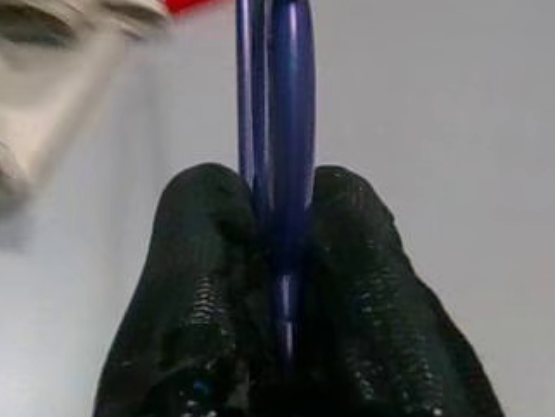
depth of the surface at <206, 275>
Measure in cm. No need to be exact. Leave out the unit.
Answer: 7
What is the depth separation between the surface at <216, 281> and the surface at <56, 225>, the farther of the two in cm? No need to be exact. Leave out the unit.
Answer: 22
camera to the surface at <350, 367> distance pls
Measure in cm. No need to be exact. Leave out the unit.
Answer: 6
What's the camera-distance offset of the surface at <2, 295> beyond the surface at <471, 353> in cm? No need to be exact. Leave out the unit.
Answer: 19
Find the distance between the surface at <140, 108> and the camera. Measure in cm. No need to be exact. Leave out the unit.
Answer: 36
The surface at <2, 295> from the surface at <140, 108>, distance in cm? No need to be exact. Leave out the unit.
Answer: 14
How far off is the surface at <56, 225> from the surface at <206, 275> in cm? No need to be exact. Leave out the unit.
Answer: 24
